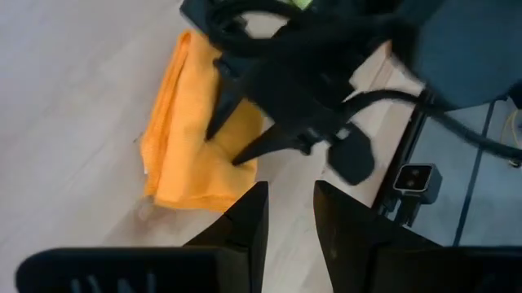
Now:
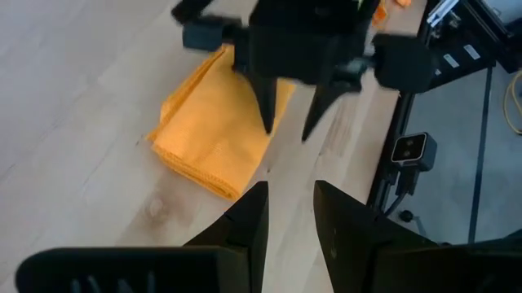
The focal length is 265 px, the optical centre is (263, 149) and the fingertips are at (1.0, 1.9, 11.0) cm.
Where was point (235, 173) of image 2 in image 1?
[229, 186]
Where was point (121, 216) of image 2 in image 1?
[107, 219]
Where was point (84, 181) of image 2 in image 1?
[72, 177]
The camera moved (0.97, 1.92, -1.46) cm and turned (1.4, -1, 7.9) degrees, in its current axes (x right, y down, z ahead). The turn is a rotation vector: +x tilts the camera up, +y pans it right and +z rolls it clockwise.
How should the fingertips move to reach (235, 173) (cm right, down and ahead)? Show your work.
In image 1: (229, 186)
Lens distortion: small
Corrected for the turn = (229, 186) rotated by (-1.4, 1, -7.9) degrees = (239, 197)
Shift in y = 197 - 173 = 24 px
Pixels from centre = 197 - 149 = 48 px
Depth = (focal length · move down - pixels from centre · move ahead) / shift = (265 · 1.92 - 48 · (-1.46)) / 24 = (508.8 - (-70.08)) / 24 = 578.88 / 24 = 24.1 cm
Right of the camera = (x - centre x) · depth / focal length = (235 - 263) · 24.1 / 265 = -2.5 cm
Down from the camera = (y - centre y) · depth / focal length = (173 - 149) · 24.1 / 265 = 2.2 cm
From the fingertips = (right, down, depth) - fingertips = (-2.5, 2.2, 24.1) - (1.0, 1.9, 11.0) = (-3.5, 0.3, 13.1) cm
Between the fingers? no
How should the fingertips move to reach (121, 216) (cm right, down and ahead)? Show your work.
In image 1: (107, 219)
Lens distortion: small
Corrected for the turn = (107, 219) rotated by (-1.4, 1, -7.9) degrees = (123, 246)
Shift in y = 246 - 216 = 30 px
Pixels from centre = 246 - 149 = 97 px
Depth = (focal length · move down - pixels from centre · move ahead) / shift = (265 · 1.92 - 97 · (-1.46)) / 30 = (508.8 - (-141.62)) / 30 = 650.42 / 30 = 21.7 cm
Right of the camera = (x - centre x) · depth / focal length = (121 - 263) · 21.7 / 265 = -11.6 cm
Down from the camera = (y - centre y) · depth / focal length = (216 - 149) · 21.7 / 265 = 5.5 cm
From the fingertips = (right, down, depth) - fingertips = (-11.6, 5.5, 21.7) - (1.0, 1.9, 11.0) = (-12.6, 3.6, 10.7) cm
Between the fingers? no
